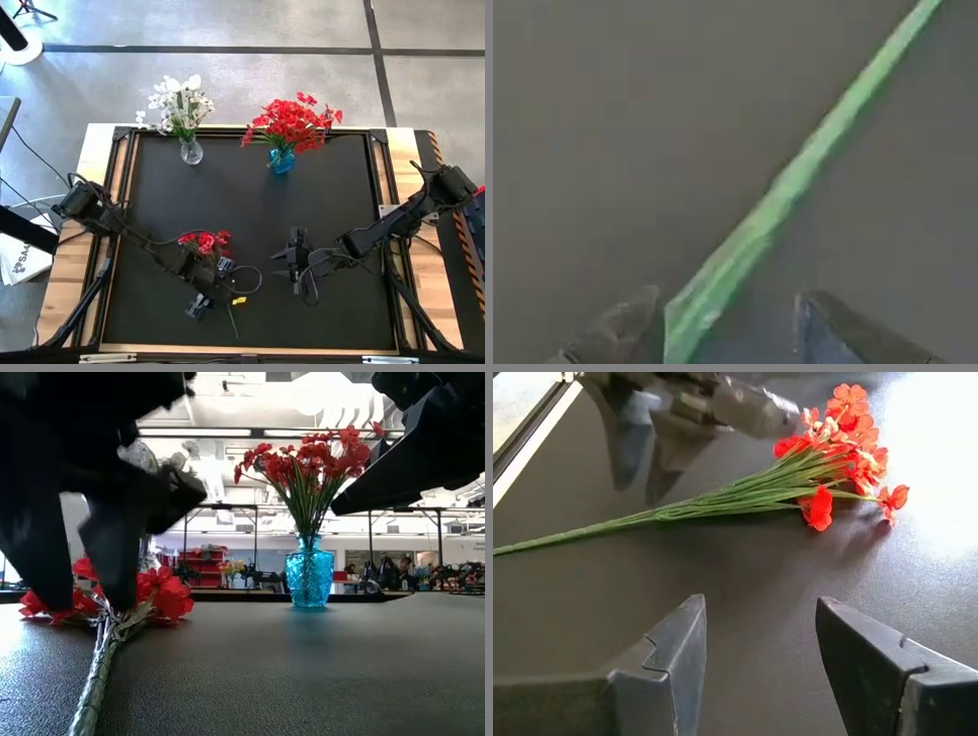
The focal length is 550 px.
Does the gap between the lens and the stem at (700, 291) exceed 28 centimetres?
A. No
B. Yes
A
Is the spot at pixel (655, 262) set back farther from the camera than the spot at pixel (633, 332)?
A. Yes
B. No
A
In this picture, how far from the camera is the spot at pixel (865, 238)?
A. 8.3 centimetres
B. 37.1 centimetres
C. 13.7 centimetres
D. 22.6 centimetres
C
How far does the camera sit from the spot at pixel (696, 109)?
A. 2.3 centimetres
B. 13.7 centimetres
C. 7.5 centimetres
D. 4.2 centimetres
B
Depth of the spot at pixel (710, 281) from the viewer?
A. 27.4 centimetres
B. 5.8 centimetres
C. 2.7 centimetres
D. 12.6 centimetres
D
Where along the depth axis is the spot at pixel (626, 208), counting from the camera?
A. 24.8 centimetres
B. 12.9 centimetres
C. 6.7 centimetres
B
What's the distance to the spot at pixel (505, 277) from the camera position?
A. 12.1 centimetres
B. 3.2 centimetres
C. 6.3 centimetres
A
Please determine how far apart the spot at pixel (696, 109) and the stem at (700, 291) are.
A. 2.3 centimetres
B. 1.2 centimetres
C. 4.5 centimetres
C
